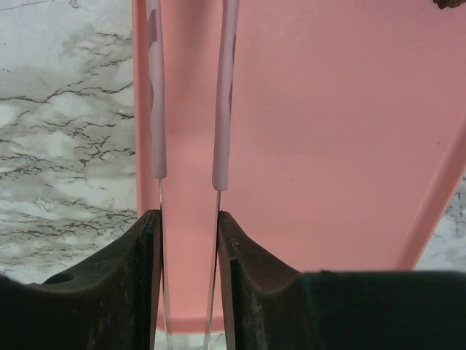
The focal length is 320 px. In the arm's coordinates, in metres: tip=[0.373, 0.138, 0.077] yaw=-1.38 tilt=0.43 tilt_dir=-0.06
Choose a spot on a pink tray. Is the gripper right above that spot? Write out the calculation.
Pink tray: pixel (372, 76)
Where the gripper would land: (183, 166)
Gap right in the picture ≈ 0.115 m
Gap up in the picture ≈ 0.052 m
Picture right, in the arm's axes = (cos(yaw), sin(yaw)) = (cos(-1.38), sin(-1.38)) = (0.190, -0.982)
Picture up, in the arm's axes = (-sin(yaw), cos(yaw)) = (0.982, 0.190)
Move = gap right × picture right + gap up × picture up = 0.115 × (0.190, -0.982) + 0.052 × (0.982, 0.190) = (0.073, -0.103) m
Goal = tip + move = (0.373, 0.138) + (0.073, -0.103) = (0.446, 0.035) m
Length of the move = √(0.073² + (-0.103)²) = 0.126 m
Lined up (within 0.02 m)? 0.126 ≥ 0.02, so no
